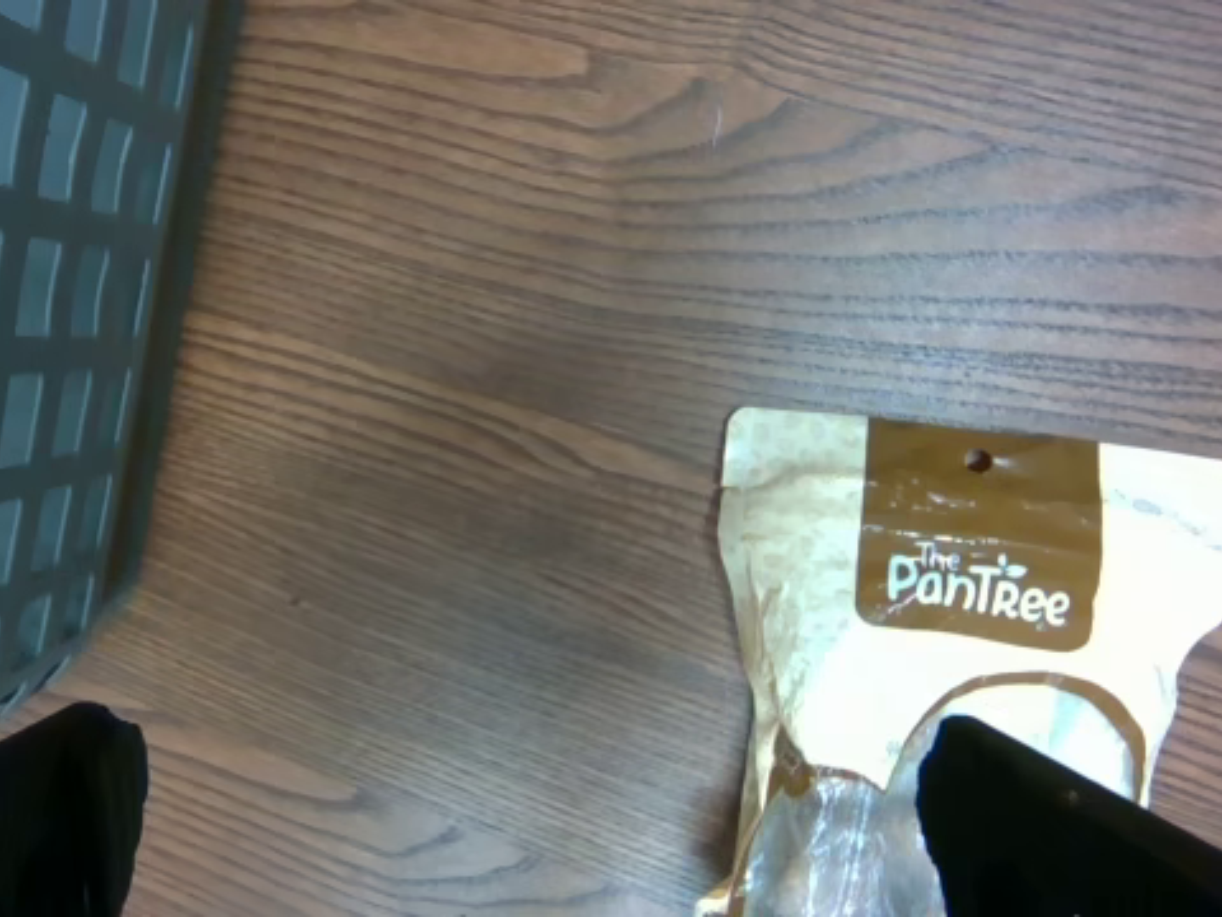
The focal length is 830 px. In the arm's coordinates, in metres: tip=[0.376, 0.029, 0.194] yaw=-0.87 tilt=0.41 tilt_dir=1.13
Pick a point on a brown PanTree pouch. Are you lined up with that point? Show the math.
Brown PanTree pouch: pixel (986, 574)
Spot straight below the gripper: (623, 510)
Error right in the image ≈ 0.110 m
Error up in the image ≈ -0.011 m
Image right, in the arm's axes = (cos(yaw), sin(yaw)) = (cos(-0.87), sin(-0.87)) = (0.645, -0.764)
Image up, in the arm's axes = (-sin(yaw), cos(yaw)) = (0.764, 0.645)
Move = error right × image right + error up × image up = 0.110 × (0.645, -0.764) + (-0.011) × (0.764, 0.645) = (0.063, -0.091) m
Target = tip + move = (0.376, 0.029) + (0.063, -0.091) = (0.439, -0.062) m
Distance to move = √(0.063² + (-0.091)²) = 0.111 m
Lined up (within 0.02 m)? 0.111 ≥ 0.02, so no
